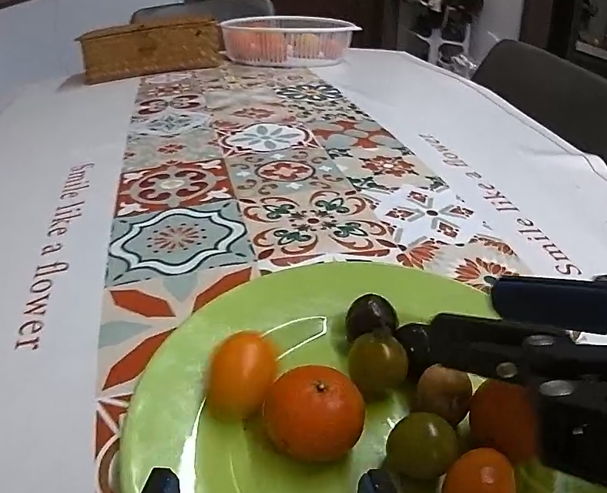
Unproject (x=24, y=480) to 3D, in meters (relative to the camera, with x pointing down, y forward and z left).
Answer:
(0.099, 0.166, 0.126)

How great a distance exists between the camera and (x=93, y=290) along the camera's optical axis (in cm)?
27.9

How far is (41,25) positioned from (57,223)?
61.47 inches

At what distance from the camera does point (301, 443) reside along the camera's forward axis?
0.17 m

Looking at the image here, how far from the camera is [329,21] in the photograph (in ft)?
3.07

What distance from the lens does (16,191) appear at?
16.22 inches

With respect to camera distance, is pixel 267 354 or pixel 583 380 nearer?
pixel 583 380

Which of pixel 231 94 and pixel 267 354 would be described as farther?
pixel 231 94

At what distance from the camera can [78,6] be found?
1.46 m

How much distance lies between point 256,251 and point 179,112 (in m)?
0.35

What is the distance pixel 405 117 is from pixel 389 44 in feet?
5.84

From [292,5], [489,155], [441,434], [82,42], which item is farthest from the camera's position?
[292,5]

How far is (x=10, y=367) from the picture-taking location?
223 mm

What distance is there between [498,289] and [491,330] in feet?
0.15

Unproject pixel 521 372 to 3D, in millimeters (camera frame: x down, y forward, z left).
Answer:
(29, 108, -56)

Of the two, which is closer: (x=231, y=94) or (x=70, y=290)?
(x=70, y=290)

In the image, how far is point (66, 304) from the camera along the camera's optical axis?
26.8cm

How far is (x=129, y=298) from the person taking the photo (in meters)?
0.27

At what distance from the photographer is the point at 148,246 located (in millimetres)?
320

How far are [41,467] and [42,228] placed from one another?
23.1 centimetres

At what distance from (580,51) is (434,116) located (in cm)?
162.4

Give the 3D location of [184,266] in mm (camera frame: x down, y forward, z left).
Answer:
(12, 300, 76)

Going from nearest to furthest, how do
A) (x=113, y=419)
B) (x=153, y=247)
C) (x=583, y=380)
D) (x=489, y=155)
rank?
(x=583, y=380) → (x=113, y=419) → (x=153, y=247) → (x=489, y=155)
